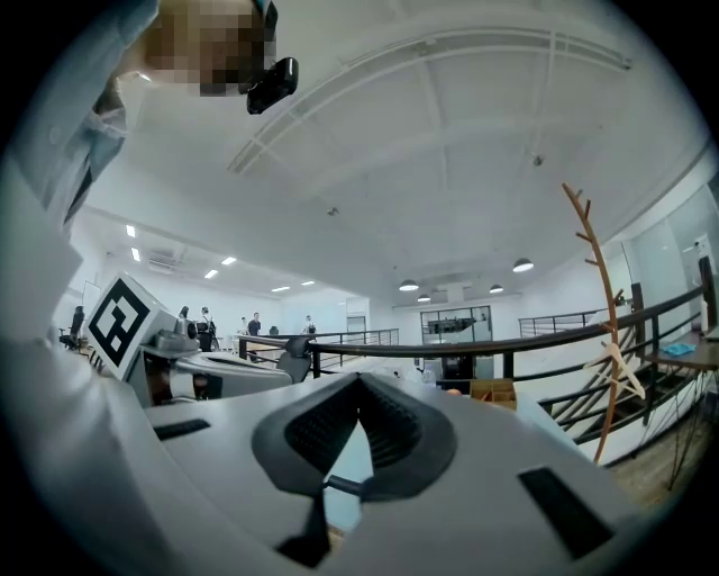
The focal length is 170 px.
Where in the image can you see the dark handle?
(343, 487)

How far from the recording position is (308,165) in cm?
234.0

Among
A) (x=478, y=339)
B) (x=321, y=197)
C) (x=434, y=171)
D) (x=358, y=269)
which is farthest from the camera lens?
(x=478, y=339)

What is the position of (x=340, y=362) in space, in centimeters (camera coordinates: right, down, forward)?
(-53.0, 196.9, 418.7)

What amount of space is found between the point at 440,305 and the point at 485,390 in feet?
20.766

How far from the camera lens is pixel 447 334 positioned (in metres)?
6.183

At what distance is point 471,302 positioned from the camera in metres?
6.004

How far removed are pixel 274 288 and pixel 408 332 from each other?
5566 mm

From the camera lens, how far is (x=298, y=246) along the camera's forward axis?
10.899 feet

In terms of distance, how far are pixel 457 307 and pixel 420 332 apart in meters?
1.787

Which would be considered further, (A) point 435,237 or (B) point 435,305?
(B) point 435,305

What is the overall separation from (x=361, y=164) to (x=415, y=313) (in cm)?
561.5

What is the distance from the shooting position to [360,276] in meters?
5.101

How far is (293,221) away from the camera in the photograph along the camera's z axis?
316.2 centimetres

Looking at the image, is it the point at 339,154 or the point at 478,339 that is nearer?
the point at 339,154

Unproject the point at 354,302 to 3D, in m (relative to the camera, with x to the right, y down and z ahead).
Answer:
(-0.241, 0.516, 5.932)

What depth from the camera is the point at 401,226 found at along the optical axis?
412.7cm

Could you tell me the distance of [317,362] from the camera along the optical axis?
1.431 metres
